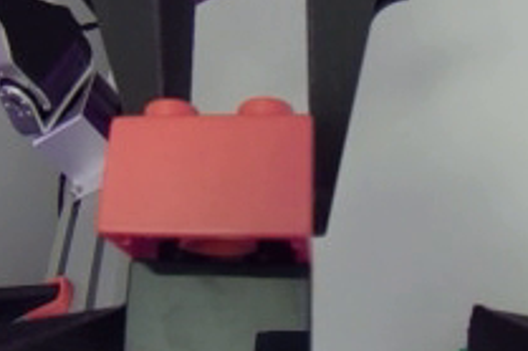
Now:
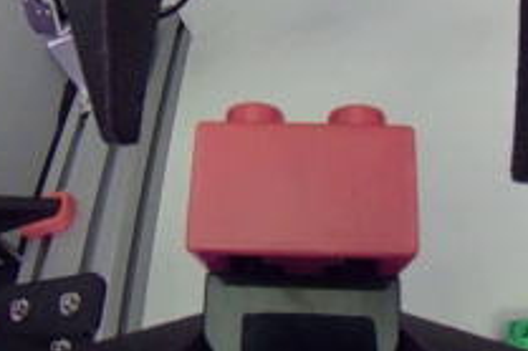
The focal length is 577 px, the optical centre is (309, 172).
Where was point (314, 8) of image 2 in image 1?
[278, 70]
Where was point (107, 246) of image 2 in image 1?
hidden
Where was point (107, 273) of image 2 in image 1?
hidden
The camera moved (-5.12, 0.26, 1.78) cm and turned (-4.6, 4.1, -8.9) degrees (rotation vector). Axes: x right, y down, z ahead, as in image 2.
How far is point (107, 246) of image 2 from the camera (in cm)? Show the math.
In image 1: hidden, so can't triangulate
Depth ≈ 32.6 cm
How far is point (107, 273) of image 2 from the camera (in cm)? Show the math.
In image 1: hidden, so can't triangulate
Depth ≈ 31.3 cm
